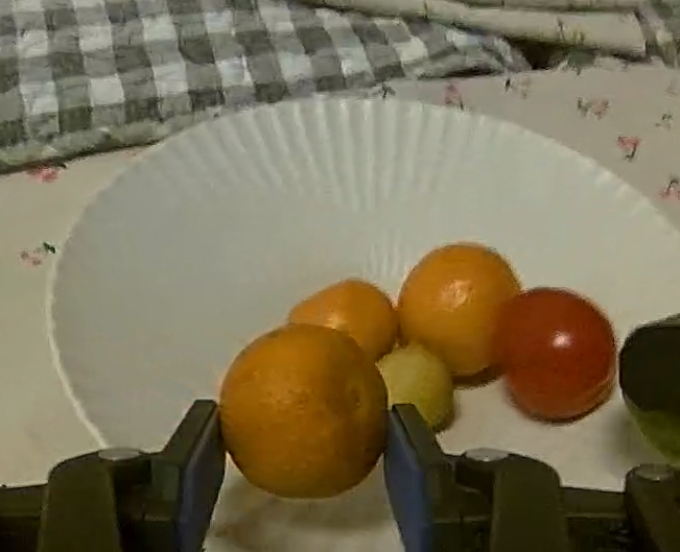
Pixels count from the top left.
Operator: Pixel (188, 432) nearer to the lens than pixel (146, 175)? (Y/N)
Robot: Y.
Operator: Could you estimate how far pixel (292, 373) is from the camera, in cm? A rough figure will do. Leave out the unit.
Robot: 15
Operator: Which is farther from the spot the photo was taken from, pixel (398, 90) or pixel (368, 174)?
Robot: pixel (398, 90)
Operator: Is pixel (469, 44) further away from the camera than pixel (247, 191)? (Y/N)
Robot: Y.
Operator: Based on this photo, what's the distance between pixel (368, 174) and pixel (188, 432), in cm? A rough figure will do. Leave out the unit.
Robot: 19
